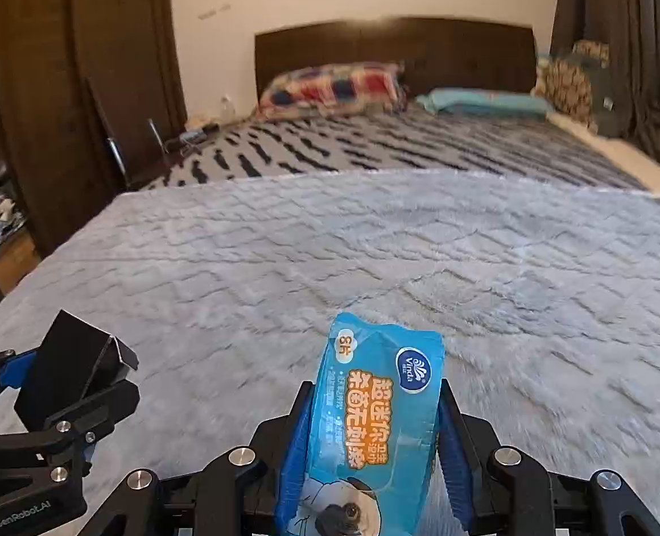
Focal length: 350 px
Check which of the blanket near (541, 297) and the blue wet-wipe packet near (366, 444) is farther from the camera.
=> The blanket
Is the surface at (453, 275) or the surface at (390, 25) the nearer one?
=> The surface at (453, 275)
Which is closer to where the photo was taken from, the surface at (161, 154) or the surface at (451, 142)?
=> The surface at (451, 142)
